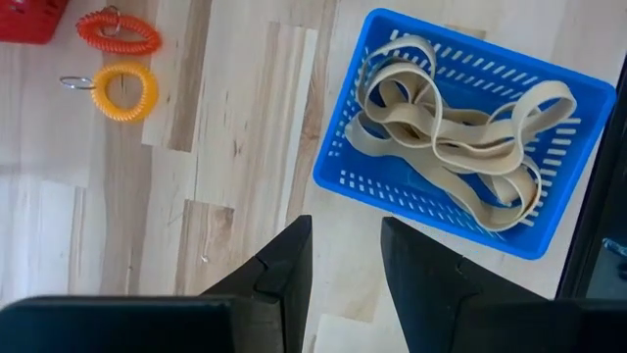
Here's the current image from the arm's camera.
### So if the arm pushes the gripper 20 centimeters forward, do the fingertips end up past the blue basket @ (486, 74) or not?
a. Yes
b. No
a

### Are the gripper's fingertips right or left of the yellow coil @ (133, 114) from this viewpoint?
a. left
b. right
b

### Up or down in the image: which way must the blue basket @ (486, 74) move to reach the red basket @ (29, 16)?
a. down
b. up
b

### Compared with the blue basket @ (486, 74), is the red basket @ (29, 16) on the right or the left in the picture?
a. left
b. right
a

### To avoid a collision with the orange coil @ (103, 19), should the gripper sidestep left or right?
a. left
b. right
b

